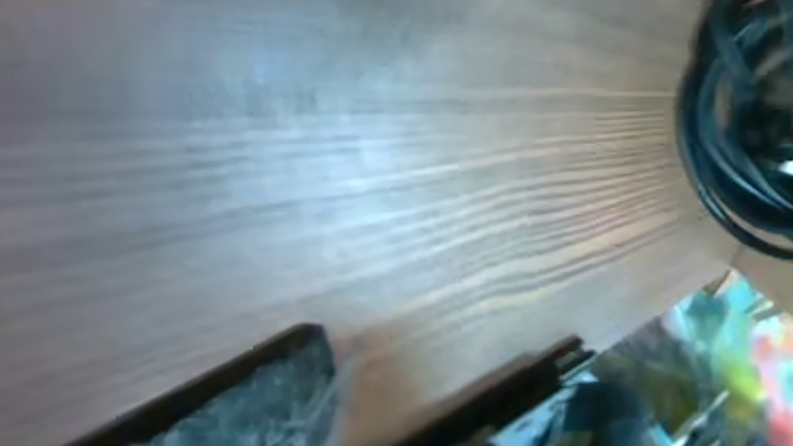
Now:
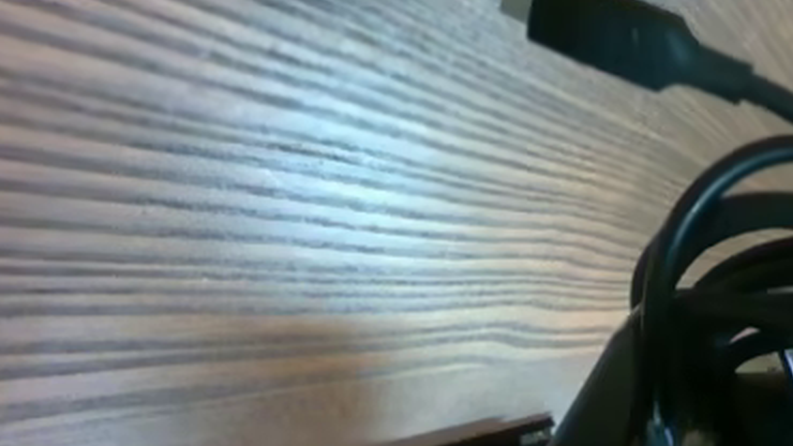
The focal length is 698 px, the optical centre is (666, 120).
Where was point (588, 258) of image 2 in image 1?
[552, 205]
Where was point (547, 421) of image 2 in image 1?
[576, 341]
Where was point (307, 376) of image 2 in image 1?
[343, 376]
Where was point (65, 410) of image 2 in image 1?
out of view
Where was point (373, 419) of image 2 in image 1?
[417, 388]
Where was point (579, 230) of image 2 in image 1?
[534, 187]
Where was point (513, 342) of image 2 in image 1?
[514, 291]
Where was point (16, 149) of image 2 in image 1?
[32, 297]
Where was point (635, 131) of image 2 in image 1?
[549, 96]
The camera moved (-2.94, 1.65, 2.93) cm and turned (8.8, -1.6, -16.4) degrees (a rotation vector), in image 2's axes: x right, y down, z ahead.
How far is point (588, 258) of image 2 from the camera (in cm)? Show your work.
In image 1: (552, 205)
Lens distortion: small
Corrected for the turn = (552, 205) rotated by (-8.8, 1.6, 16.4) degrees = (534, 280)
Disparity in x = 534 - 588 = -54 px
Pixels from centre = 534 - 666 = -132 px
Depth = (focal length * move right - pixels from centre * move ahead) / disparity = (698 * (-2.94) - (-132) * 2.93) / (-54) = (-2052.12 - (-386.76)) / (-54) = -1665.36 / (-54) = 30.8 cm
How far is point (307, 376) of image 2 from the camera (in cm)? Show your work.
In image 1: (343, 376)
Lens distortion: small
Corrected for the turn = (343, 376) rotated by (-8.8, 1.6, 16.4) degrees = (271, 392)
Disparity in x = 271 - 307 = -36 px
Pixels from centre = 271 - 666 = -395 px
Depth = (focal length * move right - pixels from centre * move ahead) / disparity = (698 * (-2.94) - (-395) * 2.93) / (-36) = (-2052.12 - (-1157.35)) / (-36) = -894.77 / (-36) = 24.9 cm
